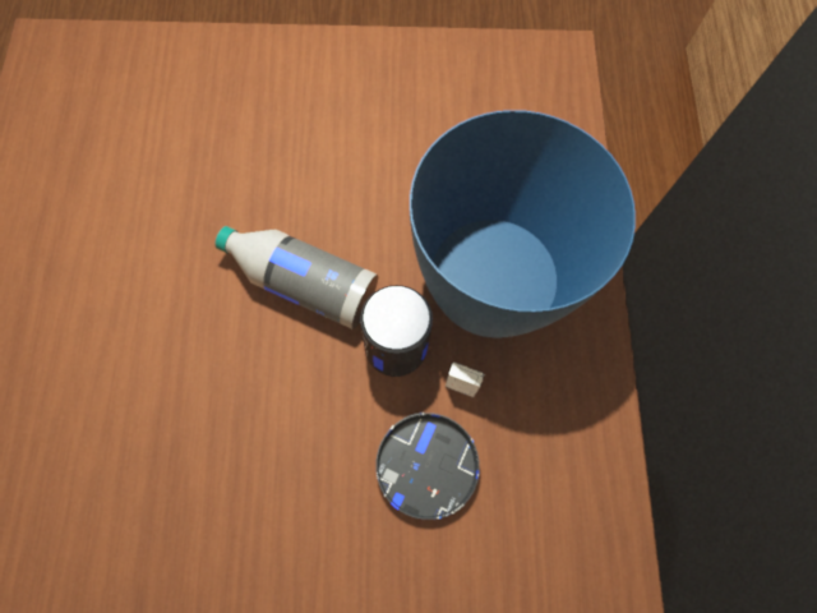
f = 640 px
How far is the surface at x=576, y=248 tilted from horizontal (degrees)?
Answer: 77
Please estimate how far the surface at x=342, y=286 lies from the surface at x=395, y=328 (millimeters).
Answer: 94
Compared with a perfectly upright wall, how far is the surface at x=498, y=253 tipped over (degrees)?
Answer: 90
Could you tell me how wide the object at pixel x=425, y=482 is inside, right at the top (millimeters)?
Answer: 111
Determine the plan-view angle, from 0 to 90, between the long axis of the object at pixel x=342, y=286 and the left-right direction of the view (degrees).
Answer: 25
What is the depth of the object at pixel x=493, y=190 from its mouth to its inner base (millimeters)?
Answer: 181
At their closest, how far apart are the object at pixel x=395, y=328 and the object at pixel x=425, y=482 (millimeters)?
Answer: 49
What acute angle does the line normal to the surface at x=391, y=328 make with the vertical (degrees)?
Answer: 0
